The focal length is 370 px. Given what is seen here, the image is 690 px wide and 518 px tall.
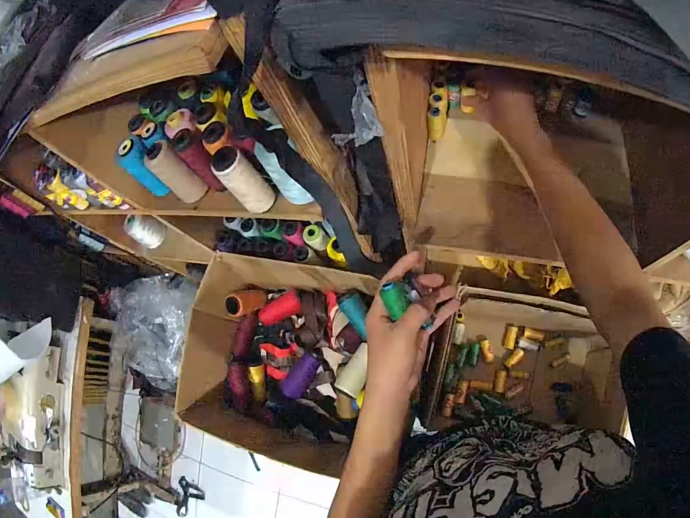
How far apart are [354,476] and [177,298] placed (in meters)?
0.974

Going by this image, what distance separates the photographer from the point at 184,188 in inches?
19.54

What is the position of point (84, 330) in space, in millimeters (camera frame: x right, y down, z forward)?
(-771, 192, 873)

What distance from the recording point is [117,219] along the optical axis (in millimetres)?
852

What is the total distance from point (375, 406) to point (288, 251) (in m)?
0.430

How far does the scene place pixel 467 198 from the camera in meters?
0.470

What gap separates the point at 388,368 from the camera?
1.149ft

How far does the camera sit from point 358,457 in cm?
34.8

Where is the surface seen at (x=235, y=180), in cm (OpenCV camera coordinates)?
(-13.3, -9.4, 42.9)

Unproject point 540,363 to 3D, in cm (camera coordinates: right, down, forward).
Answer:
(47.2, 25.3, 78.8)

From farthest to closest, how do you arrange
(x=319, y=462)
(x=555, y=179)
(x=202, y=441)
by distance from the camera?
1. (x=202, y=441)
2. (x=319, y=462)
3. (x=555, y=179)

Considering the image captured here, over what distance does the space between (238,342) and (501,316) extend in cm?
64.0

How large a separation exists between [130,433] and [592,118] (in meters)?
2.085

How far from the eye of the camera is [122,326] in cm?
119.6

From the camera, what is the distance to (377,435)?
0.344 meters

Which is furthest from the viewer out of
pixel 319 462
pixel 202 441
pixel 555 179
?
pixel 202 441

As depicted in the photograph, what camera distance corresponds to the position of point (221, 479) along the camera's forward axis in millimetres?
1374

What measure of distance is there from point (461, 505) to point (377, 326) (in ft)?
0.639

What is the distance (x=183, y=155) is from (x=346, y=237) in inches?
9.88

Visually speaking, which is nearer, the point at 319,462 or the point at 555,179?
the point at 555,179

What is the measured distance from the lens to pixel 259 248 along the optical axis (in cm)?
73.1

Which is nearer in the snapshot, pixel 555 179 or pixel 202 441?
pixel 555 179
